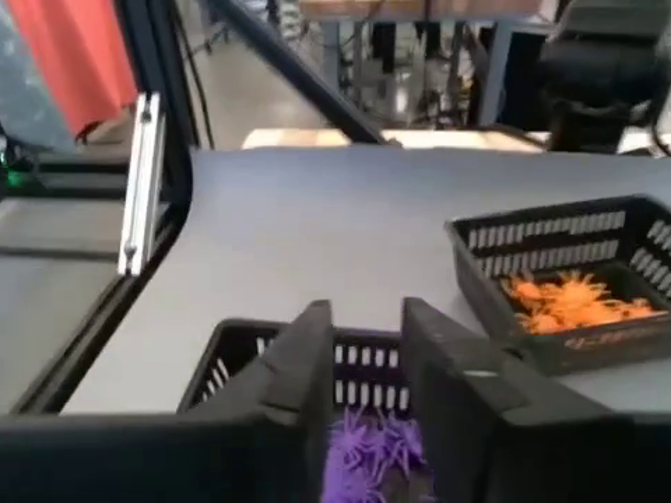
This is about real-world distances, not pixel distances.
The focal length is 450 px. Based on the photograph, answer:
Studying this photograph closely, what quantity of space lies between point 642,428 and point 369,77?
8.670 ft

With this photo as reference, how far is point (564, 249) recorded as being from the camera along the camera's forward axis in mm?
316

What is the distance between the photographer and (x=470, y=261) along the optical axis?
0.280 meters

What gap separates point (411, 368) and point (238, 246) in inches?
11.62

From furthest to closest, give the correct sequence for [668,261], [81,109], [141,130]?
[81,109] > [141,130] > [668,261]

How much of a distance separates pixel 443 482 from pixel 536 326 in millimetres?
219

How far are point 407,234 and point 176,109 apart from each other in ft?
0.730

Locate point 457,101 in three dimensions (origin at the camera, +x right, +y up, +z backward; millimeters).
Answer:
(562, 694, -2114)

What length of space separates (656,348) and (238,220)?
1.023ft

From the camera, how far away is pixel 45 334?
31.2 centimetres

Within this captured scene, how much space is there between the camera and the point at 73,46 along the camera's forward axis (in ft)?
7.430

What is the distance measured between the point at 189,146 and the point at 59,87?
238.8 cm

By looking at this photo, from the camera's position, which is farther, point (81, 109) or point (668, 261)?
point (81, 109)

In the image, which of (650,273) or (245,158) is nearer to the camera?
(650,273)

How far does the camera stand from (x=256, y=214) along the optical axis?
40.6 centimetres

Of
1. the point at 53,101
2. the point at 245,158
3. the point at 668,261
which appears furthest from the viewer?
the point at 53,101

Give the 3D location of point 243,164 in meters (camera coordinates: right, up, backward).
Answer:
(-0.085, 0.081, -0.416)

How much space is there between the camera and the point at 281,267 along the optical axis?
13.84 inches

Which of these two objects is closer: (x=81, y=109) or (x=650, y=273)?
(x=650, y=273)

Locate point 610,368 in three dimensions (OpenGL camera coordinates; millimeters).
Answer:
(161, -69, -272)

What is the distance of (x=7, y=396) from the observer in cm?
26.8

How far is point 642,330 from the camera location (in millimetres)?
237

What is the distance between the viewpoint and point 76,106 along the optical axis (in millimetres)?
2397
